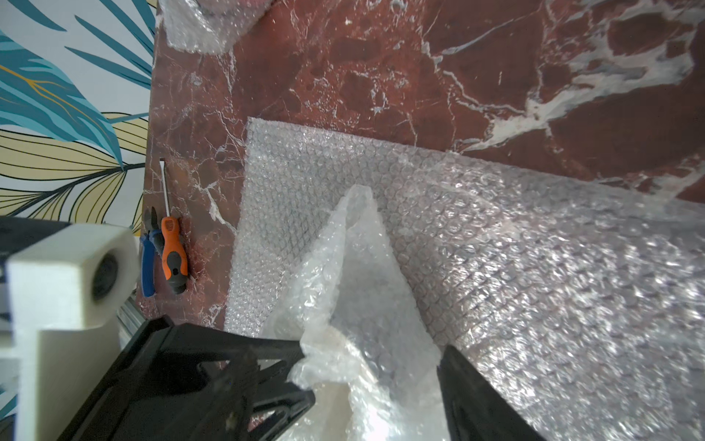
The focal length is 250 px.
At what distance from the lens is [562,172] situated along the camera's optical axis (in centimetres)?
15.7

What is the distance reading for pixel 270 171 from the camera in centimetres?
28.7

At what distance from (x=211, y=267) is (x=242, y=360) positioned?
0.317 metres

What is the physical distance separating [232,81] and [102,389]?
0.313 metres

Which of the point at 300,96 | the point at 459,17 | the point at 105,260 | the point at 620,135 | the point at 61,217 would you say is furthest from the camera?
the point at 61,217

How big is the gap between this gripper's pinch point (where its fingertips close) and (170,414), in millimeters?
82

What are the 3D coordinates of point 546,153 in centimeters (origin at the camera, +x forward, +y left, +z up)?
(16.1, -13.0, 3.9)

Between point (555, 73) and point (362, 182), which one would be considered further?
point (362, 182)

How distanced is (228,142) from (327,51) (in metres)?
0.171

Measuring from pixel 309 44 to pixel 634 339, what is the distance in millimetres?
328

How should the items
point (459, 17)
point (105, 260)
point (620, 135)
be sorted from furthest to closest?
point (459, 17), point (620, 135), point (105, 260)

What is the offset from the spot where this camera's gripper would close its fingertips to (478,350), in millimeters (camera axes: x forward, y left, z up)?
(90, -98, -42)

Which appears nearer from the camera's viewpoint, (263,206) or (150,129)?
(263,206)

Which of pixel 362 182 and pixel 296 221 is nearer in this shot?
pixel 362 182

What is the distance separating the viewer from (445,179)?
192mm

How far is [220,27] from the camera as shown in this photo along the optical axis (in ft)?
0.819

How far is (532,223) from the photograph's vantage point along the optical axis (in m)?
0.166

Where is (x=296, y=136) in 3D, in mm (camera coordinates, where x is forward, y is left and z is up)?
(259, 52, 78)

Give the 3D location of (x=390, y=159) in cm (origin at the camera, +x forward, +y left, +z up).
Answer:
(21.3, -3.8, 4.6)

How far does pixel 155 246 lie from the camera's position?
1.305 ft

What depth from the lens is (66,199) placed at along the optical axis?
1.417ft

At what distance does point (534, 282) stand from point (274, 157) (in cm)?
25.8

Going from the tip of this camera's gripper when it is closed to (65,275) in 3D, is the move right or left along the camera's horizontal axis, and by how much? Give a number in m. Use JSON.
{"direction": "left", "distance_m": 0.098}

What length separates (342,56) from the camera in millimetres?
235

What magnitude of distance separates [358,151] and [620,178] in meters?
0.175

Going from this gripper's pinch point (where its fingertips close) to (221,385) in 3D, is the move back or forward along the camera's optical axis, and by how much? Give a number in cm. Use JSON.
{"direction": "back", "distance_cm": 2.1}

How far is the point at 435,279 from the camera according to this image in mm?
199
